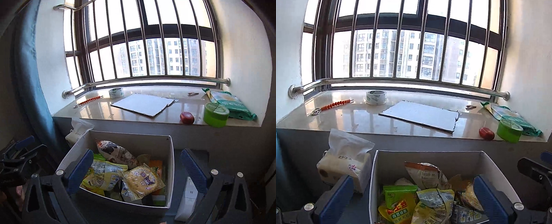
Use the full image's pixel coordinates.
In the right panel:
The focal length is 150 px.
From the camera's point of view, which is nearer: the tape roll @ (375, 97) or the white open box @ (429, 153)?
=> Closer: the white open box
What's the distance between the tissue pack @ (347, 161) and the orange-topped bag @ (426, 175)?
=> Roughly 205 millimetres.
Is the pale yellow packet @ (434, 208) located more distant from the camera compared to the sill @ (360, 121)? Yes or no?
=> no
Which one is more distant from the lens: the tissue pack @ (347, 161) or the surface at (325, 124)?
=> The surface at (325, 124) is deeper.
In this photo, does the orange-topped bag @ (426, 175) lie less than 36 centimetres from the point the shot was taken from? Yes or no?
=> yes
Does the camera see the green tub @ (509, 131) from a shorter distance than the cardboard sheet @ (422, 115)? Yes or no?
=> yes
